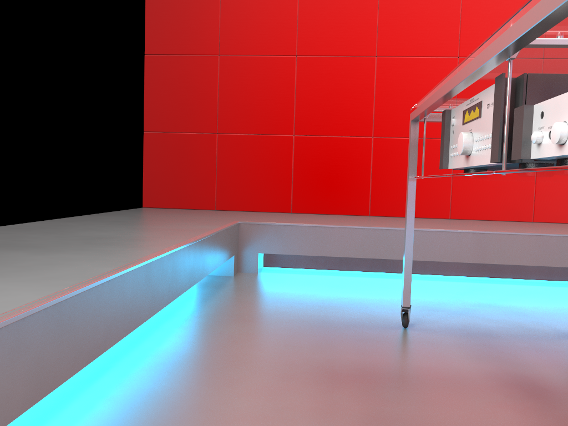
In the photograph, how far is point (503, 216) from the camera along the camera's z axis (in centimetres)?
306

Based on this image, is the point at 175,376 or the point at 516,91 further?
the point at 175,376

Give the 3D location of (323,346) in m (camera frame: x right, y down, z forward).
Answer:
(0.11, 0.37, 1.36)

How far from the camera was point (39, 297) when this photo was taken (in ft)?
2.66

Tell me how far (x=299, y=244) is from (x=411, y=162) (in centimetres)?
98

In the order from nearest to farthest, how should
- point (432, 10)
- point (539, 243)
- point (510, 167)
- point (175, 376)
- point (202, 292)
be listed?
point (510, 167), point (175, 376), point (202, 292), point (539, 243), point (432, 10)

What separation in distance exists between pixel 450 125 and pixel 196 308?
105 centimetres

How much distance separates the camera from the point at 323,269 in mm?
2579

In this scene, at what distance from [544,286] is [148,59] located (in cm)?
266

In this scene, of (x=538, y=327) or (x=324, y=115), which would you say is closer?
(x=538, y=327)

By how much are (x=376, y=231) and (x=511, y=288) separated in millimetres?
656

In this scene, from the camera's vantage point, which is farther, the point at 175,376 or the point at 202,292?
the point at 202,292

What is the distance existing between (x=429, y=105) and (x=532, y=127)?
0.54 m

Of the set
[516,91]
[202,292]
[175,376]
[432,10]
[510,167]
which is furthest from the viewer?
[432,10]

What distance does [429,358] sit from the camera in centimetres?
130

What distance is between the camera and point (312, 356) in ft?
4.21

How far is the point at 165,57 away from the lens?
10.5 ft

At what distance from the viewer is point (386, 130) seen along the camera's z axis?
3.09 metres

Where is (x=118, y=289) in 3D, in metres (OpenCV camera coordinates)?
(-0.35, 0.16, 1.04)

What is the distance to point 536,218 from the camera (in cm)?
304

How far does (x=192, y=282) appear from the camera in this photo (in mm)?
1615

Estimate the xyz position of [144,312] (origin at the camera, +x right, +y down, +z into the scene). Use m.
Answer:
(-0.34, 0.24, 1.20)

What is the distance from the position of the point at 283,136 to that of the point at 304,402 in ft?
7.59
